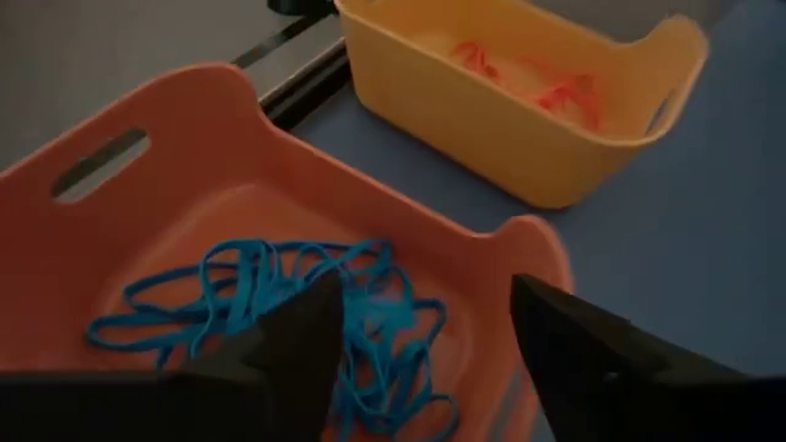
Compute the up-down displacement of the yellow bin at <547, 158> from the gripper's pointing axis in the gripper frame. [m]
up: 0.015
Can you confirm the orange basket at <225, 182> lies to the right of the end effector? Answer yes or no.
No
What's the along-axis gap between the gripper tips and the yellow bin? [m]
0.118
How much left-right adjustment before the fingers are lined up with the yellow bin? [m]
right: 0.072
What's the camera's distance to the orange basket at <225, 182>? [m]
0.239
